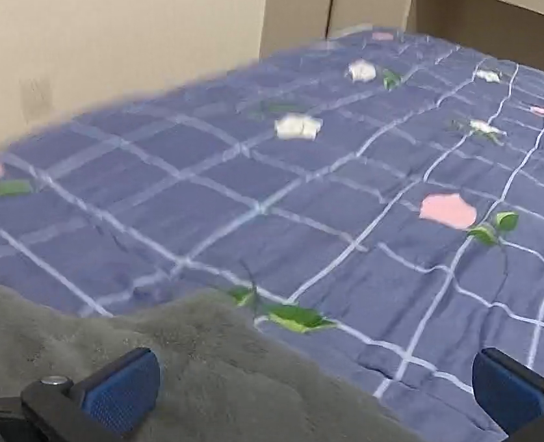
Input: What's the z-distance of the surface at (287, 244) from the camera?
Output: The surface at (287, 244) sits about 0.283 meters away.
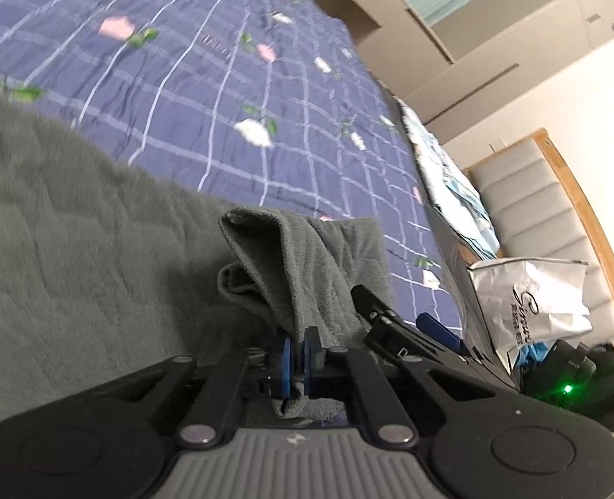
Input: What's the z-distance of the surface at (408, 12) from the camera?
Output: The surface at (408, 12) sits about 1.314 meters away.
